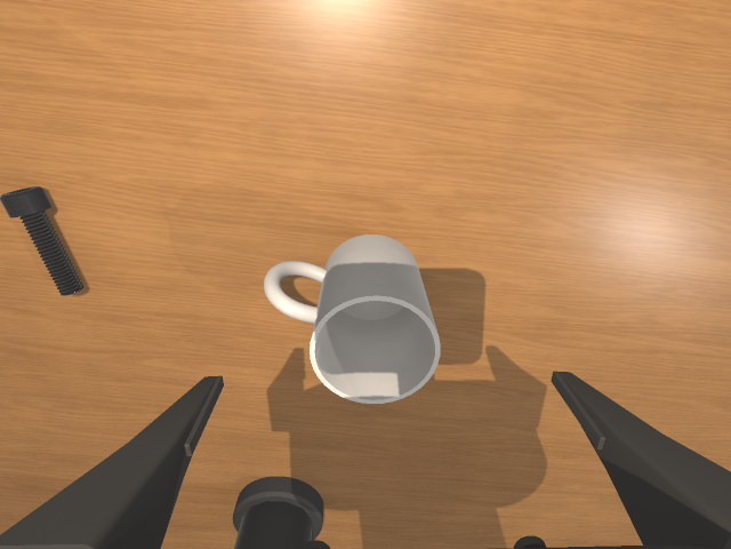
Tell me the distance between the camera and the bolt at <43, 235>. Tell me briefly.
288 mm, roughly.
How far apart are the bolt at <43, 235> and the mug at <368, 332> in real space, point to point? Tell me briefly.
About 236 mm apart.
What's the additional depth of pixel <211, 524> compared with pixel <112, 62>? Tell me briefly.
188 mm behind.
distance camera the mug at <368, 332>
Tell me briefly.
Close to 319 mm.
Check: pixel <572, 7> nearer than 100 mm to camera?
Nope
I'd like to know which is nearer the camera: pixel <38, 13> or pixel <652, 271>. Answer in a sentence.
Pixel <38, 13> is nearer the lens.
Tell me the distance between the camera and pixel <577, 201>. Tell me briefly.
Somewhere near 299 mm.
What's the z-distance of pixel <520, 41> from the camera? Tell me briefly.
About 256 mm from the camera.
